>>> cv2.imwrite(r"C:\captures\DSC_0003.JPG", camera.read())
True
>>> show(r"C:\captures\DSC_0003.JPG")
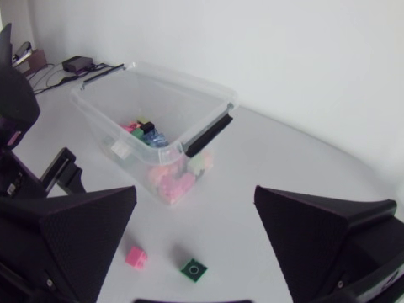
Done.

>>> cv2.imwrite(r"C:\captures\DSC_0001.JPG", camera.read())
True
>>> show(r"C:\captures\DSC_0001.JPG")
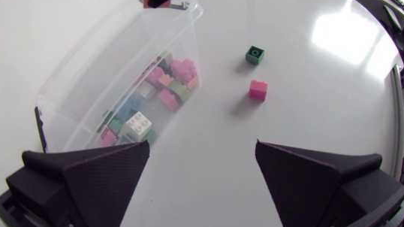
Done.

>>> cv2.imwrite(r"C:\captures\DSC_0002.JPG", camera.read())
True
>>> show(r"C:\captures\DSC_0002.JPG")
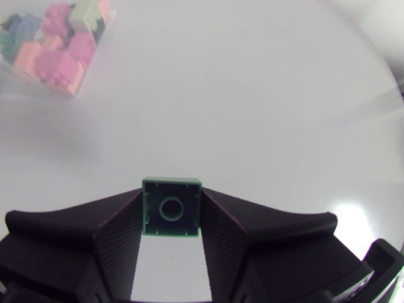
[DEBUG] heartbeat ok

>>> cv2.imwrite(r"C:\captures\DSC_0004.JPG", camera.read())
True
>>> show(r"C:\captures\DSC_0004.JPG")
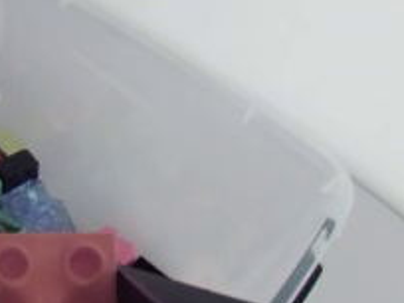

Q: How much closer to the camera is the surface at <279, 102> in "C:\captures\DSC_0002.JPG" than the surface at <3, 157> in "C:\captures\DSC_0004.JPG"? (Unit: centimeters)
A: 13.8 centimeters.
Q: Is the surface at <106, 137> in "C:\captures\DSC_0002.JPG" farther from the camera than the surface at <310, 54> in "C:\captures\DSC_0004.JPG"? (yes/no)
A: No.
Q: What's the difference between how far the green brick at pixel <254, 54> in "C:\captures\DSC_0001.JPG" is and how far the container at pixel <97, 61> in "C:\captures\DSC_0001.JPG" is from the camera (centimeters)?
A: ~6.6 centimeters.
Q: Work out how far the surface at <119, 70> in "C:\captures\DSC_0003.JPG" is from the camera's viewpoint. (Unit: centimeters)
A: ~37.8 centimeters.
